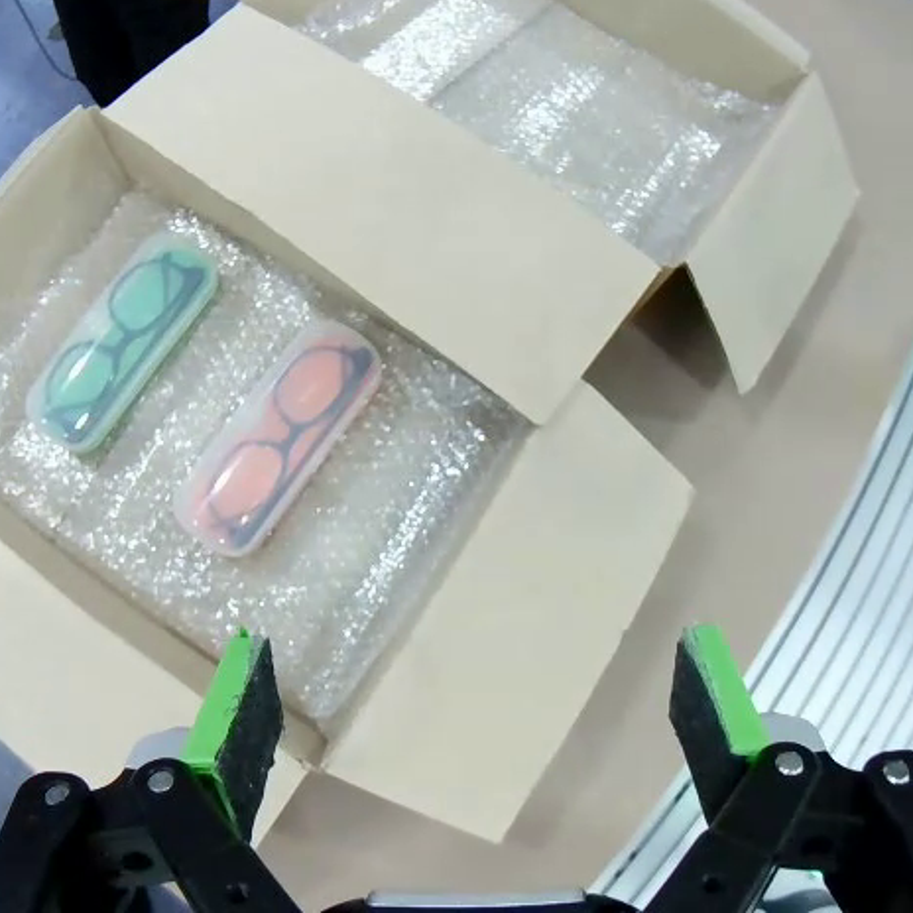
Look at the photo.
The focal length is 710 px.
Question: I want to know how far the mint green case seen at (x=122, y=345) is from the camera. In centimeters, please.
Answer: Estimated at 42.1 cm.

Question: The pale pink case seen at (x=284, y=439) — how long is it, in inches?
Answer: I'd say 6.6 in.

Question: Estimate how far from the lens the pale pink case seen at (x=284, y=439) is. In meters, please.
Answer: Somewhere near 0.456 m.

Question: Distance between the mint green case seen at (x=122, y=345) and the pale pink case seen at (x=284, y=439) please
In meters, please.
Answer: Approximately 0.123 m.

